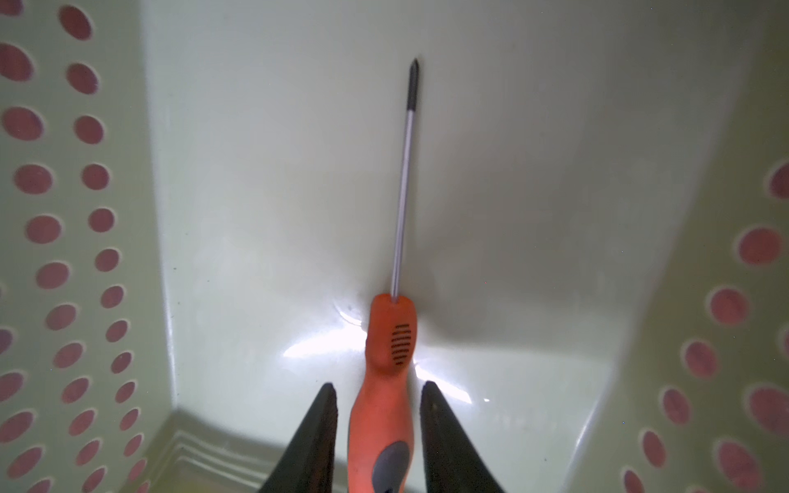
### Up or down, going by the wrist camera, to point the end effector at the screwdriver at (386, 342)?
A: down
B: up
B

### How far forward, along the gripper's axis, is the screwdriver at (386, 342) from the tips of the jaws?
10 mm

